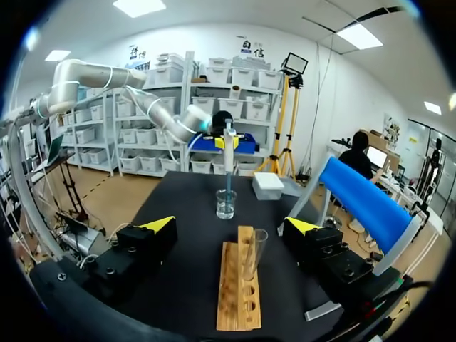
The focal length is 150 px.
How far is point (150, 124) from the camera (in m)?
2.080
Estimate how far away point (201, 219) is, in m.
0.459
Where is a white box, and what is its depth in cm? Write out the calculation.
Position in the image: (233, 106)
Opposite edges: (219, 107), (241, 109)
Size in pixels = sqrt((241 - 219)^2 + (109 - 107)^2) = 22 px
Actual size: about 25.3 cm
Distance = focal length * actual size / size in pixels = 150 * 25.3 / 22 = 172.5 cm
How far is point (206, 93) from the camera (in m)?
2.012
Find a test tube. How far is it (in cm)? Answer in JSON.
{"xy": [257, 241], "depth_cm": 17.1}
